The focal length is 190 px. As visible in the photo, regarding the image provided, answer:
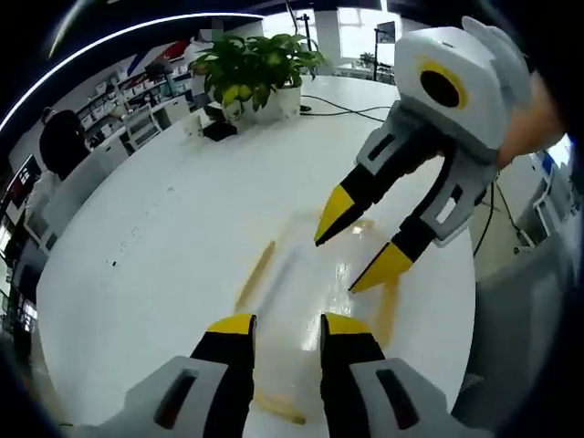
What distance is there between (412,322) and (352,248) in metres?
0.124

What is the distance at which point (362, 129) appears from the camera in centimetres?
46.4

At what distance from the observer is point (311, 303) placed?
0.200 metres

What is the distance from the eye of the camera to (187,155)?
47.1cm

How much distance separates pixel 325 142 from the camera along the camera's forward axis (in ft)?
1.372

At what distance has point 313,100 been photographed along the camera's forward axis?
2.211 feet

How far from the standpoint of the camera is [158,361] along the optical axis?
0.155 metres

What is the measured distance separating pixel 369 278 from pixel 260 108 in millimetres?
557

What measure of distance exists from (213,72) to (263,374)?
2.100 feet

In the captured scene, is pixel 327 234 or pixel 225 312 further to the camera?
pixel 225 312

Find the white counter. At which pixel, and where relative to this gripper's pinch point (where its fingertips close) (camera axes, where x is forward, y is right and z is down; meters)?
(164,237), offset (0.159, -0.212, -0.030)

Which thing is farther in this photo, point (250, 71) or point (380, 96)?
point (380, 96)

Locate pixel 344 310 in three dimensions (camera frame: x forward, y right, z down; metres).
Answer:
(0.191, 0.061, 0.093)

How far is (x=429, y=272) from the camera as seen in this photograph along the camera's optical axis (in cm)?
20.0

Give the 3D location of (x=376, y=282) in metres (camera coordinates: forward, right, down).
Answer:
(0.113, 0.057, 0.037)

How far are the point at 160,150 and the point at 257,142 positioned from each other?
0.423 m

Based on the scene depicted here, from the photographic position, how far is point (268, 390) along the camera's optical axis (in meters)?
0.142

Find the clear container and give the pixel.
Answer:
(315, 301)

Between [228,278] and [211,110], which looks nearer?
[228,278]
